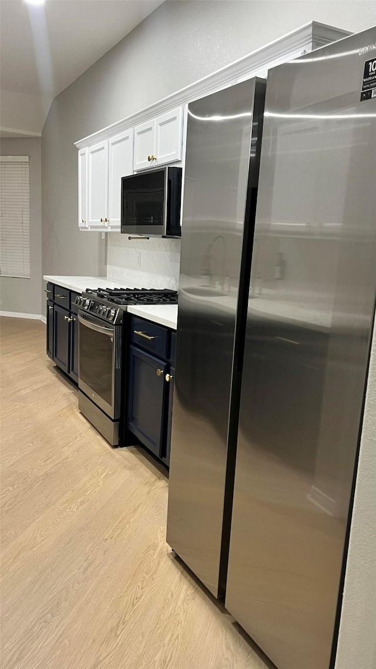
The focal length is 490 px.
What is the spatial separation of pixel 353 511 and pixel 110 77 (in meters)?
5.04

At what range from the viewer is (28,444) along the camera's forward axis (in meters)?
3.17

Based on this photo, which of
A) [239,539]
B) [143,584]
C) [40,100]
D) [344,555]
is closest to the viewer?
[344,555]

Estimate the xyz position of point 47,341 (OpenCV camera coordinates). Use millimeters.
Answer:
(-1428, 69, 4980)

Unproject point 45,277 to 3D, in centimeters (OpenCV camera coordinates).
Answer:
(-141, -56, 485)

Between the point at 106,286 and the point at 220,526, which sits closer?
the point at 220,526

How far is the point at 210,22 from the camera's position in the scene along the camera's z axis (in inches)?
129

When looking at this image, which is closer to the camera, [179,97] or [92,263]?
[179,97]

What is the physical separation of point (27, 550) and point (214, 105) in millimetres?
1932

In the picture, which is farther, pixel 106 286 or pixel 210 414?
pixel 106 286

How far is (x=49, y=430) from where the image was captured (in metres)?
3.44

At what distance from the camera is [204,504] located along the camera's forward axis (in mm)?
1824

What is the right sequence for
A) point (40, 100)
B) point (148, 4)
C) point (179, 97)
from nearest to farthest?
point (179, 97), point (148, 4), point (40, 100)

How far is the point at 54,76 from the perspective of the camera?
584cm

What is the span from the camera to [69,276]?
621cm

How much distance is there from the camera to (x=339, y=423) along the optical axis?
1.22m

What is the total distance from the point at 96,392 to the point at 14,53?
4090mm

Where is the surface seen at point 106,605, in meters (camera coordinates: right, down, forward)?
(-0.30, 1.00, 1.80)

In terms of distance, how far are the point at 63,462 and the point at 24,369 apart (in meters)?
2.20

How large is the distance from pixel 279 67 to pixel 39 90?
242 inches

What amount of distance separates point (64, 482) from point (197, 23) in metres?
3.18

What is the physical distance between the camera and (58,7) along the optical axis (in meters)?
4.09

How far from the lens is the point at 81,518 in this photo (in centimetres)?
237
